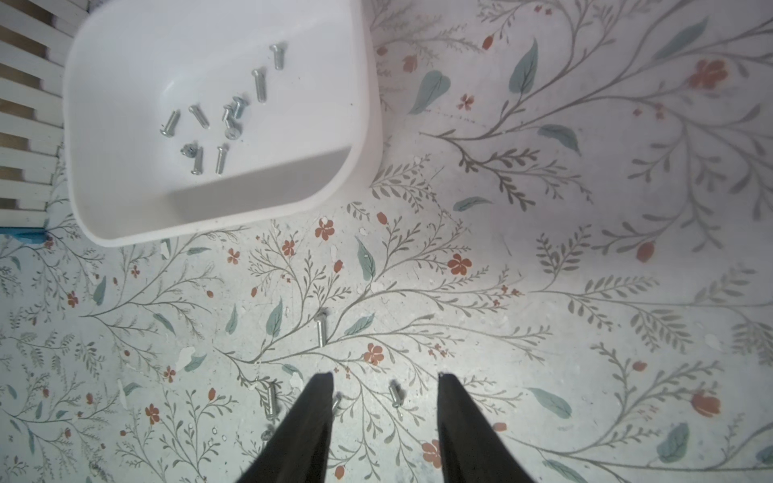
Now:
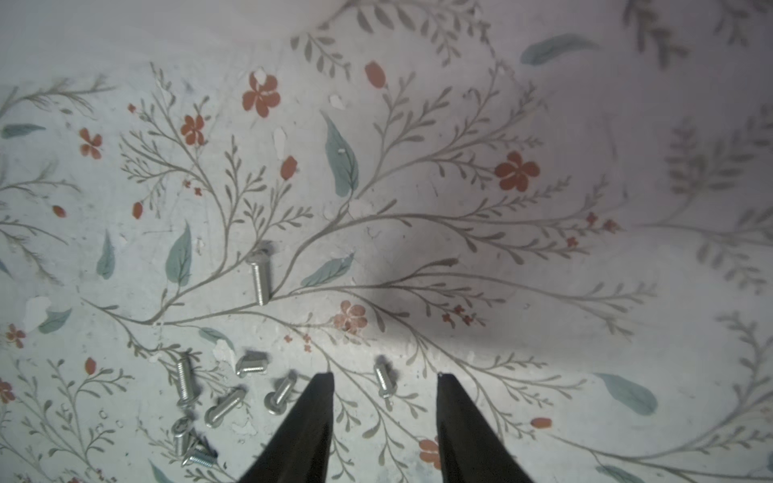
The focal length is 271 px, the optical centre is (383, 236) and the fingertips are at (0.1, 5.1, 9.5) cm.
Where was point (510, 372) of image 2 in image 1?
[474, 389]
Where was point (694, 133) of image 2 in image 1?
[548, 241]
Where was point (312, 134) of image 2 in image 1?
[350, 248]
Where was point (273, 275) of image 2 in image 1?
[328, 328]
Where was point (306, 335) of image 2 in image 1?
[347, 367]
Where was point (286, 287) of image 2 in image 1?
[336, 335]
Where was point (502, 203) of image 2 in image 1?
[454, 281]
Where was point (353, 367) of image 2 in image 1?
[376, 388]
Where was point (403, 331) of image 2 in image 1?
[405, 362]
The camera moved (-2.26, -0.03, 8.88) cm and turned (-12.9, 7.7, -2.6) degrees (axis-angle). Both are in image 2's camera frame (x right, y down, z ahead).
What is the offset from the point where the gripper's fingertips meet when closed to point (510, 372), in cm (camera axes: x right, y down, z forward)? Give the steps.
Match in image 1: (474, 389)
Lens distortion: small
Without the rotation = (474, 389) rotated by (12.9, -7.7, 2.6) degrees = (424, 316)
Disparity in x = 424 − 510 = -86 px
Pixels from centre = 424 − 383 = 41 px
Depth = (focal length × move right − pixels from centre × move ahead) ÷ disparity = (271 × (-2.26) − 41 × 8.88) ÷ (-86) = (-612.46 − 364.08) ÷ (-86) = -976.54 ÷ (-86) = 11.4 cm
Right of the camera ≈ 5.3 cm
Down from the camera ≈ 5.3 cm
Offset = (right, down, depth) − fingertips = (5.3, 5.3, 11.4) − (0.1, 5.1, 9.5) = (5.2, 0.2, 1.9) cm
Between the fingers? no
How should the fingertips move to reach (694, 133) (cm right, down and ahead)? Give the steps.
Match in image 1: (548, 241)
Lens distortion: small
Without the rotation = (548, 241) rotated by (12.9, -7.7, 2.6) degrees = (505, 187)
Disparity in x = 505 − 694 = -189 px
Pixels from centre = 505 − 383 = 122 px
Depth = (focal length × move right − pixels from centre × move ahead) ÷ disparity = (271 × (-2.26) − 122 × 8.88) ÷ (-189) = (-612.46 − 1083.36) ÷ (-189) = -1695.82 ÷ (-189) = 9.0 cm
Right of the camera ≈ 10.5 cm
Down from the camera ≈ -3.2 cm
Offset = (right, down, depth) − fingertips = (10.5, -3.2, 9.0) − (0.1, 5.1, 9.5) = (10.4, -8.3, -0.5) cm
Between the fingers? no
